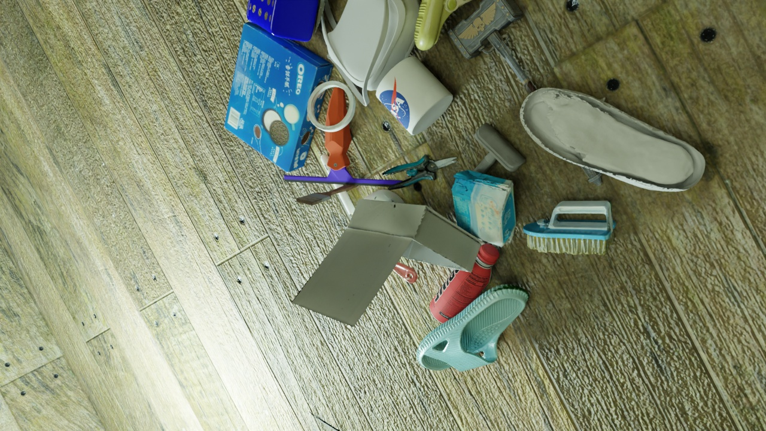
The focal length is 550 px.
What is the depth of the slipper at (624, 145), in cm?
75.4
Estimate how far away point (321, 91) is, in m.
1.000
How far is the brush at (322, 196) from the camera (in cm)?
103.6
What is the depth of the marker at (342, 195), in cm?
110.7
